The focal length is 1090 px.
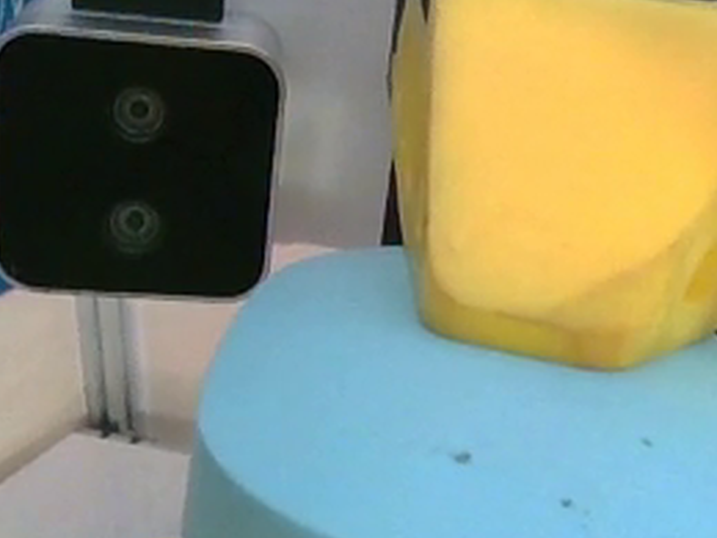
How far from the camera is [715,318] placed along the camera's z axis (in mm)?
86

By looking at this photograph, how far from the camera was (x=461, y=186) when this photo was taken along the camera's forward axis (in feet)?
0.264

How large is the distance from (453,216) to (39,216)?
0.101 meters

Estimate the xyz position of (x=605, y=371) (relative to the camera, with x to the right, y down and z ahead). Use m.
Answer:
(0.018, 0.007, 0.078)

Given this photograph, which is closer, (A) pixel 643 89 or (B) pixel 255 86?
(A) pixel 643 89

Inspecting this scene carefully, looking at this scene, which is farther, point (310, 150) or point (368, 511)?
point (310, 150)

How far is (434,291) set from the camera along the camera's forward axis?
7.9 centimetres

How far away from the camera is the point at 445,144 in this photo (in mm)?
82

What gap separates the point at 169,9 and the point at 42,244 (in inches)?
1.57

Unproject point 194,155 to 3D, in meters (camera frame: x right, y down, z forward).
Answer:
(-0.024, -0.017, 0.162)

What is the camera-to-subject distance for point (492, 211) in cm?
7.9

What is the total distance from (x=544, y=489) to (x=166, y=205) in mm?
108

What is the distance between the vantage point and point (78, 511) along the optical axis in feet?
2.589

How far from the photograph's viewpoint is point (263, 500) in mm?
68

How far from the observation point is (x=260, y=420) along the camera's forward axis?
7.4 cm

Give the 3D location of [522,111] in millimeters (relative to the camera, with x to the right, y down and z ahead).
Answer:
(13, -12, 81)

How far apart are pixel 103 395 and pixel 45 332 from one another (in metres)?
0.088

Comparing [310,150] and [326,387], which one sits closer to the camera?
[326,387]

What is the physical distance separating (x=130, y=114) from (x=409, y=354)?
93mm

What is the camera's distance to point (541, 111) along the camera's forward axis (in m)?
0.081

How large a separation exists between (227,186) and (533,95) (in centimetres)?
8.9
